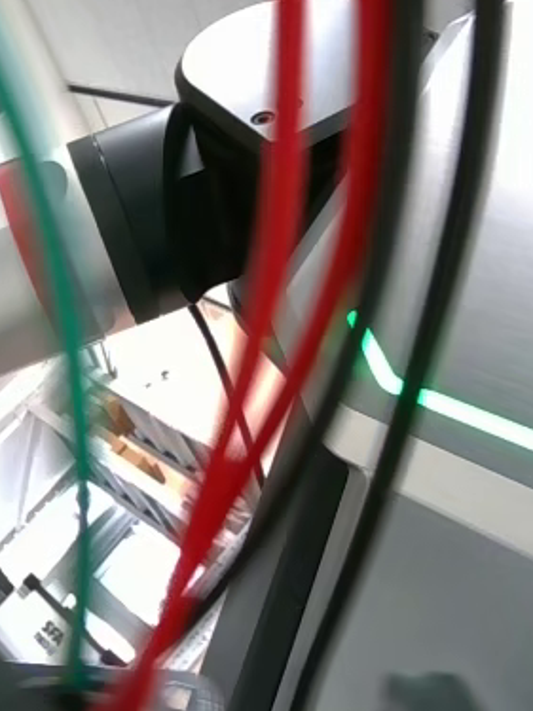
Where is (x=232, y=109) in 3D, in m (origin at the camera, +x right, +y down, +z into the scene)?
(-0.013, -0.092, 0.280)

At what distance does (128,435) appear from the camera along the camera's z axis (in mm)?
3276

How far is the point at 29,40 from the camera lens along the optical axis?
2982mm

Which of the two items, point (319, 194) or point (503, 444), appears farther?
point (319, 194)

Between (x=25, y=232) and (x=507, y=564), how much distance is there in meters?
0.23

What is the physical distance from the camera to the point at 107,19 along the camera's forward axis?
2.81 metres

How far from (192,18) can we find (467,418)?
8.862 ft

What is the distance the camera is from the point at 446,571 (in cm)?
15.8

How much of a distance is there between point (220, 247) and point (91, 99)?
318.3 centimetres

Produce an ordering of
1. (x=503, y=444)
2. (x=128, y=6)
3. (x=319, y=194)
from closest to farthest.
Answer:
1. (x=503, y=444)
2. (x=319, y=194)
3. (x=128, y=6)

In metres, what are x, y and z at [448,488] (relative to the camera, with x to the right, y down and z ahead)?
(0.037, 0.027, 0.158)

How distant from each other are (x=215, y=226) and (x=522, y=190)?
167mm

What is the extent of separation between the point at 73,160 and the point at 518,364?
217 millimetres

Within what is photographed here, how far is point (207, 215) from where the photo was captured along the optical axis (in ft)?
1.05

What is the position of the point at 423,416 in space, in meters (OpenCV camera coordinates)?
(0.033, 0.013, 0.162)

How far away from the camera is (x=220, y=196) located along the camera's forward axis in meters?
0.32

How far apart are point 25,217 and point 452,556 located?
21.9 cm

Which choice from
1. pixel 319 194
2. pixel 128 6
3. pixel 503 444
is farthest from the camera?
pixel 128 6

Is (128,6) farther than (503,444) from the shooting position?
Yes

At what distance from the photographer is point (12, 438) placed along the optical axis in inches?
112.98

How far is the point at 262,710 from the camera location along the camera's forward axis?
0.545 ft

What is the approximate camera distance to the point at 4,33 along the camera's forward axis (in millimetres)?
2805
